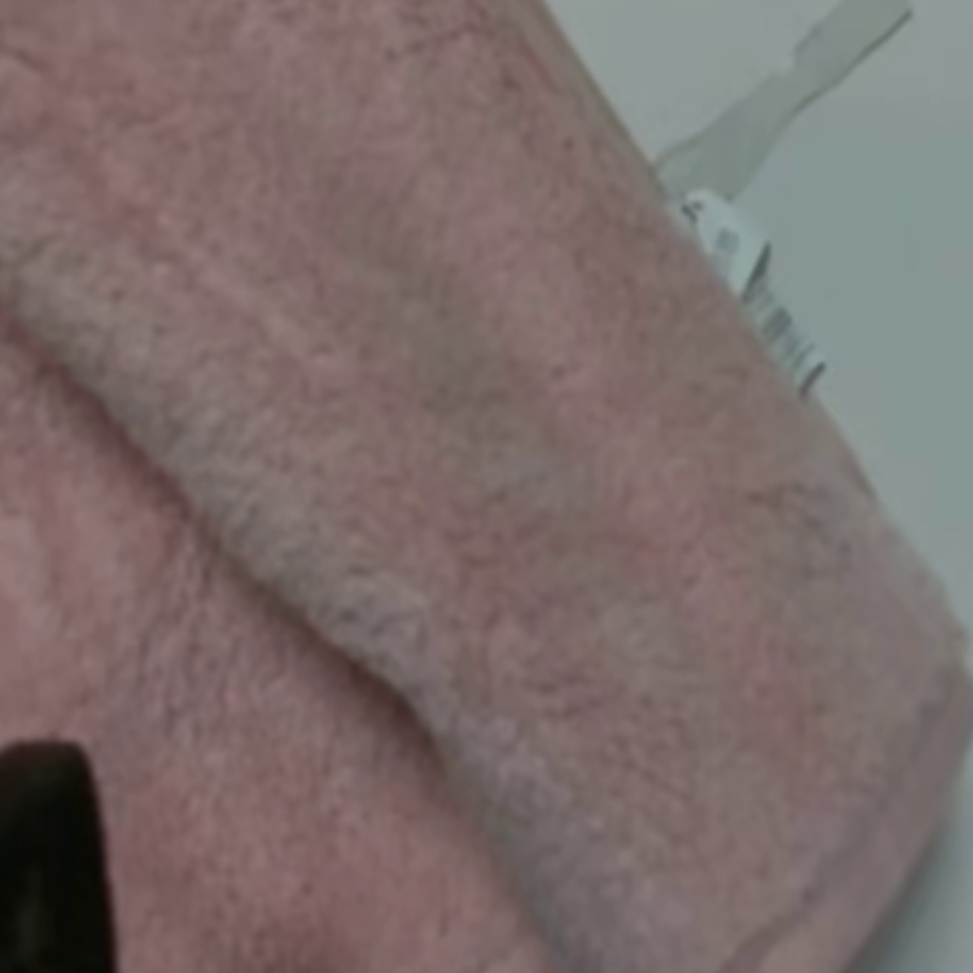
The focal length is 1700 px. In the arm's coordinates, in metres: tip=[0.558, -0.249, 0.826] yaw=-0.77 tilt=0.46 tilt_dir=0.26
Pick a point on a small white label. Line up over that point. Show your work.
Small white label: pixel (728, 241)
Spot straight below the gripper: (552, 683)
Gap right in the picture ≈ 0.021 m
Gap up in the picture ≈ 0.053 m
Picture right, in the arm's axes = (cos(yaw), sin(yaw)) = (cos(-0.77), sin(-0.77)) = (0.718, -0.696)
Picture up, in the arm's axes = (-sin(yaw), cos(yaw)) = (0.696, 0.718)
Move = gap right * picture right + gap up * picture up = 0.021 * (0.718, -0.696) + 0.053 * (0.696, 0.718) = (0.052, 0.023) m
Goal = tip + move = (0.558, -0.249) + (0.052, 0.023) = (0.610, -0.226) m
Length of the move = sqrt(0.052^2 + 0.023^2) = 0.057 m
Lined up already (within 0.02 m)? 0.057 >= 0.02, so no
